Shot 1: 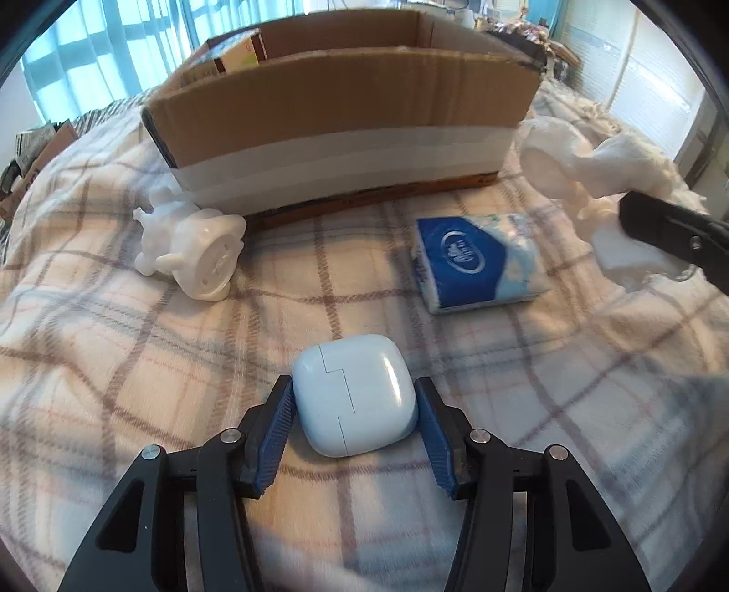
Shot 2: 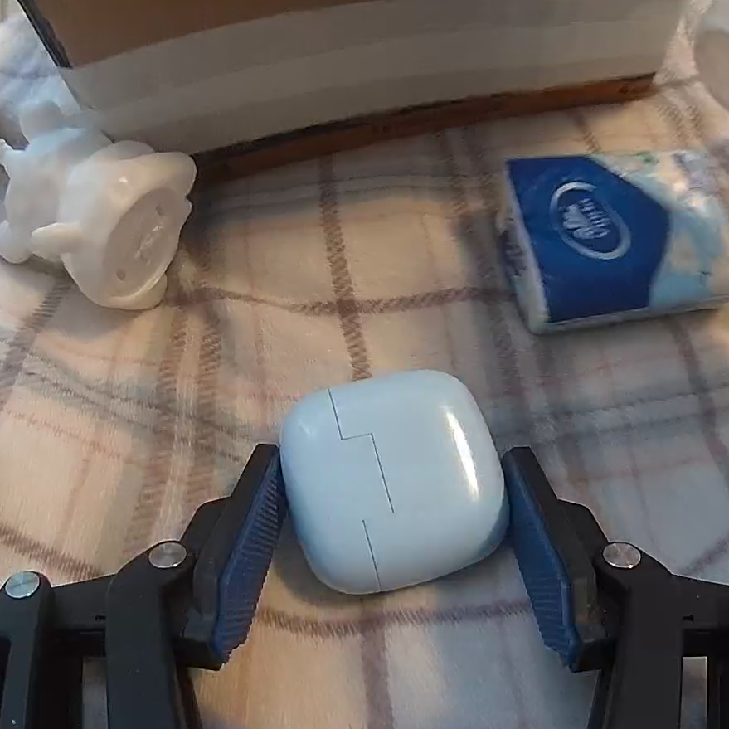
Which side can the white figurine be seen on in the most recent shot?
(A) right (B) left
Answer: (B)
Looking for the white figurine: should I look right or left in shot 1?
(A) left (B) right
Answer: (A)
